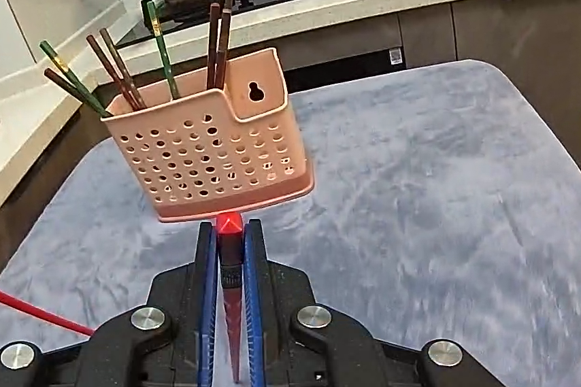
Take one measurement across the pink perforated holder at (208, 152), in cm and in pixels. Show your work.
Physical span ≈ 18.0 cm
Opposite edges: (131, 168), (294, 119)
Span in pixels = √((294 - 131)² + (168 - 119)²) = 170 px
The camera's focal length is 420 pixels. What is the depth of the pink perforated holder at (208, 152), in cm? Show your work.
Distance = focal length × physical span / span in pixels = 420 × 18.0 / 170 = 44.5 cm
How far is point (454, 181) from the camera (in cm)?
37.0
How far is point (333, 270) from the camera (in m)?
0.339
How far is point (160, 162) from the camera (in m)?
0.432
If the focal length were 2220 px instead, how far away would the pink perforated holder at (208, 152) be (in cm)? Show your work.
Distance = focal length × physical span / span in pixels = 2220 × 18.0 / 170 = 235.1 cm
